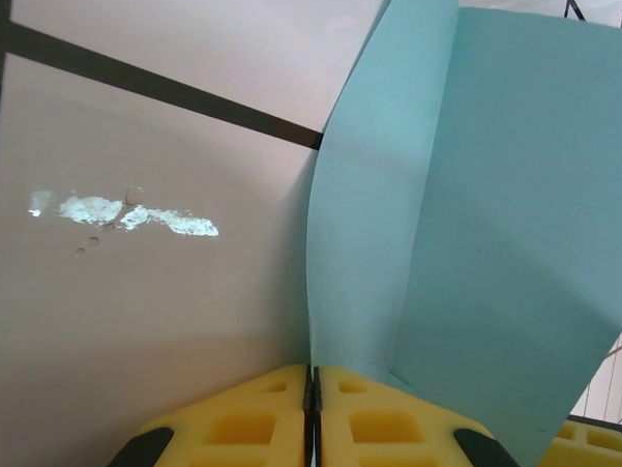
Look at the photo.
At which pixel can you see the folded light teal-blue paper sheet, and how far away, in centimetres? -> column 496, row 212, 11.1 centimetres
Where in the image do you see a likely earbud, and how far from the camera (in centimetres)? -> I'd need a view that shows the likely earbud, and this one doesn't.
Estimate the distance between the camera and the surface at column 463, row 305. Measure in centimetres. -> 11.4 centimetres, roughly.
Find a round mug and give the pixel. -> The camera can't see the round mug from here.
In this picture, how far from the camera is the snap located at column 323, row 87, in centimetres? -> I can't find the snap in this picture.
